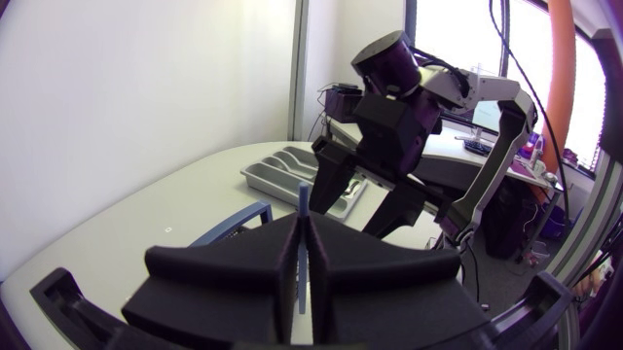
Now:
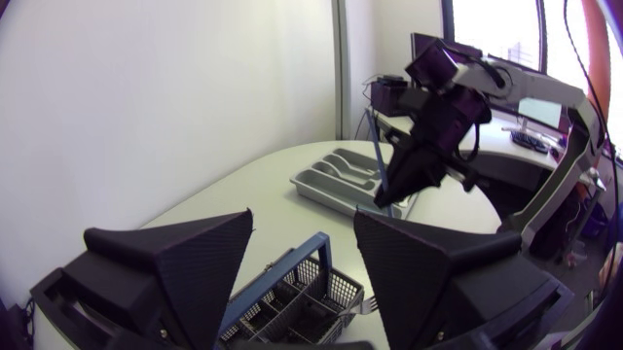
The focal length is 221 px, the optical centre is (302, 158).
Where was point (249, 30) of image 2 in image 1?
[214, 28]
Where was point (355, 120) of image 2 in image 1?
[308, 123]
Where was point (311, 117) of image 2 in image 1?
[266, 117]
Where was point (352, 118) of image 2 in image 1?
[305, 120]
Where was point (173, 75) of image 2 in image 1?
[139, 64]
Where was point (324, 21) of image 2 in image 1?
[286, 26]
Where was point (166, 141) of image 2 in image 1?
[126, 128]
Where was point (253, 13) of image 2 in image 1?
[220, 12]
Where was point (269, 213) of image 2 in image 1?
[219, 202]
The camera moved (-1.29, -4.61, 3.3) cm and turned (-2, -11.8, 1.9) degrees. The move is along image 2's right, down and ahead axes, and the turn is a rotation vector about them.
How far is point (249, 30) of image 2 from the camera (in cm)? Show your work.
Match in image 1: (214, 28)
Lens distortion: too large to triangulate
Depth by eye: about 74.7 cm
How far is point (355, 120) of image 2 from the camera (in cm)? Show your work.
Match in image 1: (308, 123)
Lens distortion: small
With the camera's turn undone = (308, 123) rotated by (2, 11.8, -1.9) degrees = (353, 113)
Disparity in y = 113 - 120 = -7 px, too small to triangulate
Depth by eye: about 153.3 cm
